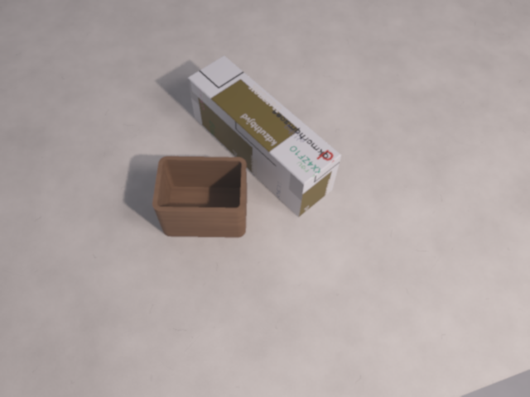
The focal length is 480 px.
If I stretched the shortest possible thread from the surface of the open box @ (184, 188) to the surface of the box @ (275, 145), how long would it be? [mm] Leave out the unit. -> 15
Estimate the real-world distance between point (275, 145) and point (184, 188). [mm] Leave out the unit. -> 97
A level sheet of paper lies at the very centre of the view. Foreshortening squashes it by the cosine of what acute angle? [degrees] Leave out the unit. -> 30
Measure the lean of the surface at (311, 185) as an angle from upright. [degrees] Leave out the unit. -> 0
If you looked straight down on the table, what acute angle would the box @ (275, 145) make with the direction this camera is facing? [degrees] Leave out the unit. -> 43
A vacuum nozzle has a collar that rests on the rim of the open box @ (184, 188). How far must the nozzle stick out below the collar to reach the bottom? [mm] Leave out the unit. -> 43
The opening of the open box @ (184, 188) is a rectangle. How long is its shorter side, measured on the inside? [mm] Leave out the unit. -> 44
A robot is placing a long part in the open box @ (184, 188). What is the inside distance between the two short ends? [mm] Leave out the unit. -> 64
